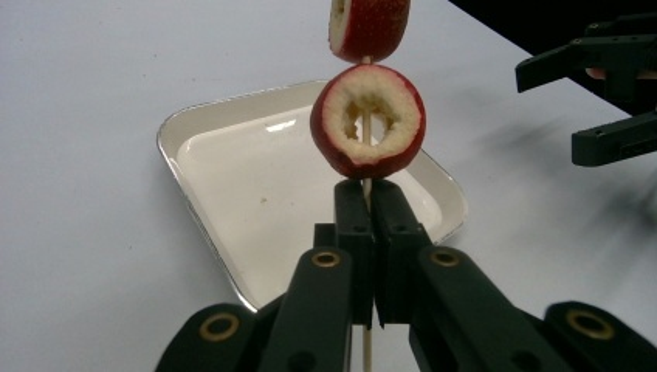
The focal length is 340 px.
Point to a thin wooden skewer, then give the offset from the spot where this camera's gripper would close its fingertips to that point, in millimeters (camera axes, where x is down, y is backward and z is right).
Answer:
(366, 189), offset (-6, 16, 1)

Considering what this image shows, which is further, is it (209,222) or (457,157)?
(457,157)

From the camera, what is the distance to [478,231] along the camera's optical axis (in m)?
0.219

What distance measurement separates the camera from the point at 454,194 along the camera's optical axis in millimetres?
215

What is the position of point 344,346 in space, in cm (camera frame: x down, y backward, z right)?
(2.4, -4.9, 0.2)

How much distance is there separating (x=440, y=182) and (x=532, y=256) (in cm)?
7.5

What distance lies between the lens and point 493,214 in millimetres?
233

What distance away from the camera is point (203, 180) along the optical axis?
7.66 inches

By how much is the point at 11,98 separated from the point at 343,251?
0.249m

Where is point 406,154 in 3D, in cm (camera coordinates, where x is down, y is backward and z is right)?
(-0.8, -8.8, 2.0)

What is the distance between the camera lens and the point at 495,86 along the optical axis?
0.363 metres

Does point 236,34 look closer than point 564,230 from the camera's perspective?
No

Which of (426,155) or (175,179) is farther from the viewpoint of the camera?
(426,155)

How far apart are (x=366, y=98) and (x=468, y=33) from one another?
443 millimetres

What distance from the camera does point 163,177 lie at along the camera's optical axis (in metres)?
0.193

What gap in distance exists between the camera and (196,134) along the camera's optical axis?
0.214 m

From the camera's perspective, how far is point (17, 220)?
15.9 centimetres

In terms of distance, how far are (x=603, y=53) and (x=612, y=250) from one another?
137 millimetres
